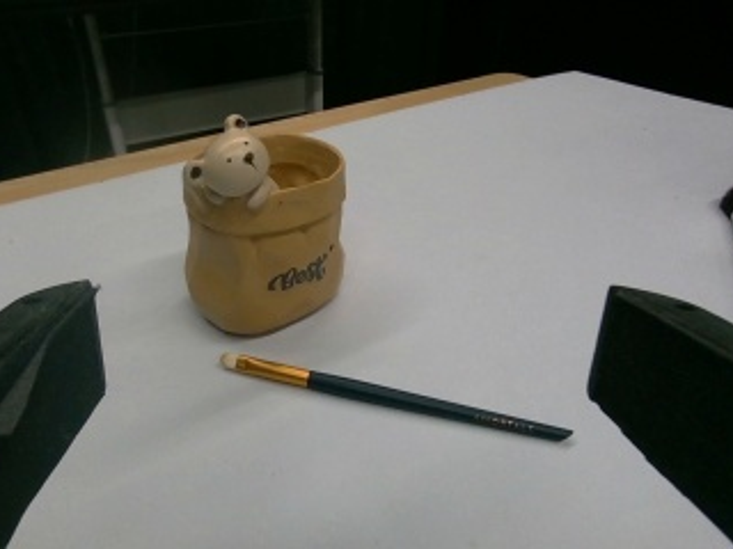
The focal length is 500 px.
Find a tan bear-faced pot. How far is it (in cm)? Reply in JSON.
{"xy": [264, 261], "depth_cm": 22.6}
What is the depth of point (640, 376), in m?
0.08
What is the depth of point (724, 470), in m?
0.07
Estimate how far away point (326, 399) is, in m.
0.22
